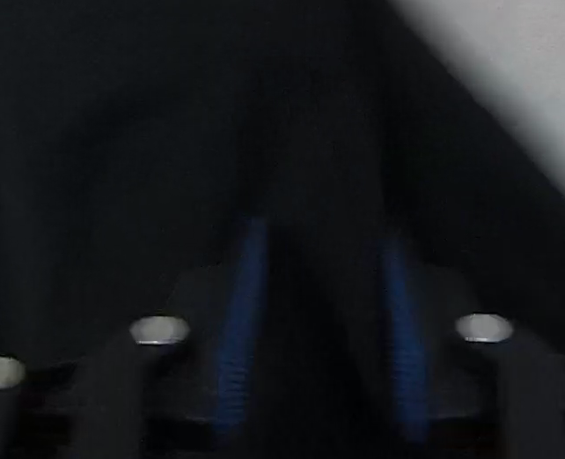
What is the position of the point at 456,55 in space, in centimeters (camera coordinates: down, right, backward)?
(-4.0, 4.1, -11.8)

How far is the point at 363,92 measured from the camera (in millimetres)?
121

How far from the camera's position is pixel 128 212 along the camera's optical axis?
16.6 centimetres

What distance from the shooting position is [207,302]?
0.096 metres

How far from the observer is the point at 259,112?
13.7cm

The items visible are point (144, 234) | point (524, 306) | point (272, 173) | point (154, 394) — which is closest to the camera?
point (154, 394)

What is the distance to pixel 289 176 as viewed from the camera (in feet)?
0.434

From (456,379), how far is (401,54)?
3.02 inches

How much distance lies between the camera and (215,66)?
142 mm

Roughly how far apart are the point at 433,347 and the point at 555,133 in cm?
6.1

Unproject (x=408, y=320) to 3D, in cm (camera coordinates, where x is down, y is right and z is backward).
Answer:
(1.6, 2.0, -8.8)

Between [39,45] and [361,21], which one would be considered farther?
[39,45]

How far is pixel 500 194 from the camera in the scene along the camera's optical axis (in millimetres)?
109

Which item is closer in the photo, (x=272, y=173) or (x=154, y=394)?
(x=154, y=394)

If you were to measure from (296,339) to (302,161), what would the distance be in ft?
0.141

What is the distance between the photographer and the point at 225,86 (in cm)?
14.1

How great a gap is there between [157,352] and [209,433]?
16 millimetres

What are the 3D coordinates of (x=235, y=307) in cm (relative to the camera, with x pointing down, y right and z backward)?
(1.4, -0.8, -9.4)

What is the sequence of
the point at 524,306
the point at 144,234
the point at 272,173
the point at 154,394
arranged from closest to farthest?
1. the point at 154,394
2. the point at 524,306
3. the point at 272,173
4. the point at 144,234

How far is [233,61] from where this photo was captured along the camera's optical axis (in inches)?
5.48

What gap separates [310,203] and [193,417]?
0.067 meters

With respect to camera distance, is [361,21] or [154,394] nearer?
[154,394]

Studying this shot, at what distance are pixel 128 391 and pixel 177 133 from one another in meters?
0.094
